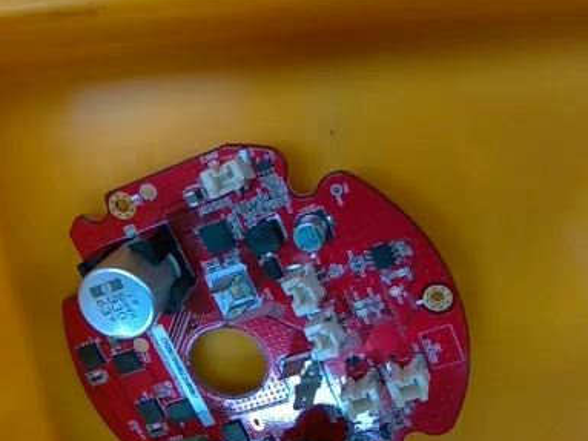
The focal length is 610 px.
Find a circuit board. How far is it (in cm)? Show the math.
Location: (263, 337)
Edge pixels: (84, 215), (435, 435)
Apparent size = sqrt((435 - 84)^2 + (435 - 215)^2) = 414 px
Real size: about 9.3 cm
Depth = focal length * real size / apparent size = 610 * 9.3 / 414 = 13.7 cm
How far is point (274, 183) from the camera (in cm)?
12.2
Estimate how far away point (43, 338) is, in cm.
14.3
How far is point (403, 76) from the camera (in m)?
0.130
